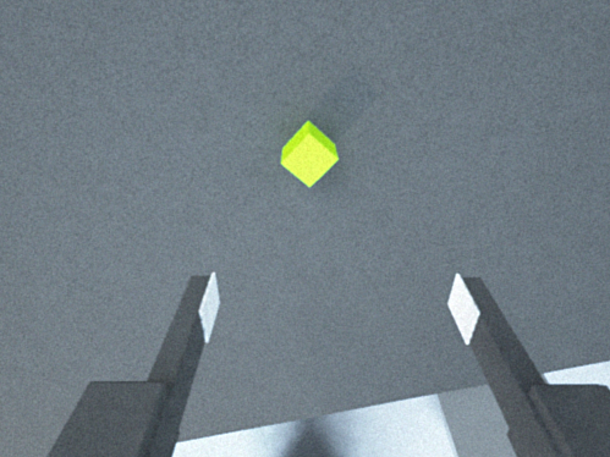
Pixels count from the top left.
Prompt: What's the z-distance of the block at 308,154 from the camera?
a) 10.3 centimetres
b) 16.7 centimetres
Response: b

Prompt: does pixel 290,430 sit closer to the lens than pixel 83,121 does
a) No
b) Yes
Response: a

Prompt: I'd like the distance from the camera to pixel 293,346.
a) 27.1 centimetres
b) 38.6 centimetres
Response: a

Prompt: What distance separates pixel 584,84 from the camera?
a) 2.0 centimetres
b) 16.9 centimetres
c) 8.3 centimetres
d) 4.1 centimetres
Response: b

